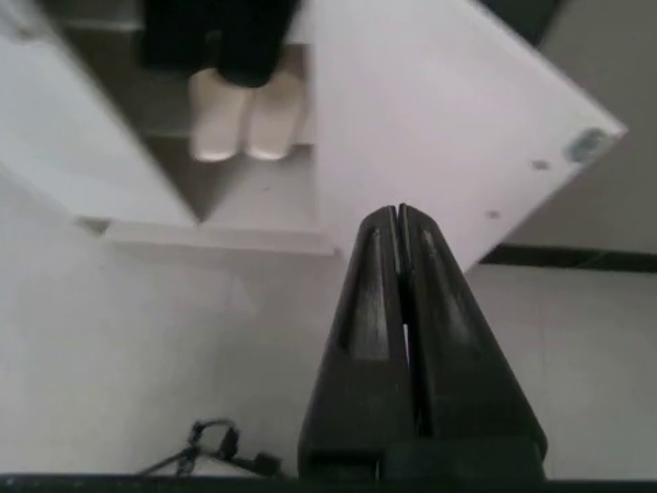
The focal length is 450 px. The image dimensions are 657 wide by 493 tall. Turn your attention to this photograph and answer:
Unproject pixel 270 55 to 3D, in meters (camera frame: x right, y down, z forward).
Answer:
(-0.065, -0.216, 0.510)

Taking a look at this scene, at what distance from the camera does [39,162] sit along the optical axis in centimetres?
76.6

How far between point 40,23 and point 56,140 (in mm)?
247

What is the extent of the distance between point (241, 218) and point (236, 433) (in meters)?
0.46

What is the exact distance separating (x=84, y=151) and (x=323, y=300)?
0.57 meters

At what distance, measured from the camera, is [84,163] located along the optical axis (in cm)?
75.3

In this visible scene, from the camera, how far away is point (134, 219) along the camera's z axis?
0.98 metres

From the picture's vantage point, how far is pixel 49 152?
2.396ft

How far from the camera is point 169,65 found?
1.649ft

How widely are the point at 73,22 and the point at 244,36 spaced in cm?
21.4

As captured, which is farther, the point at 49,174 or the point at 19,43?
the point at 49,174

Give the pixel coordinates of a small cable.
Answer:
[211, 445]

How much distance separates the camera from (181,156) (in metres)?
0.97

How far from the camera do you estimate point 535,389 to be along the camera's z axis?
3.315 ft

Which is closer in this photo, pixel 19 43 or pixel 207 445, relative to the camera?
pixel 19 43

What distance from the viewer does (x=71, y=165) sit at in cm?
76.3

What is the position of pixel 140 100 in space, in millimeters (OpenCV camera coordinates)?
(-305, -238, 752)
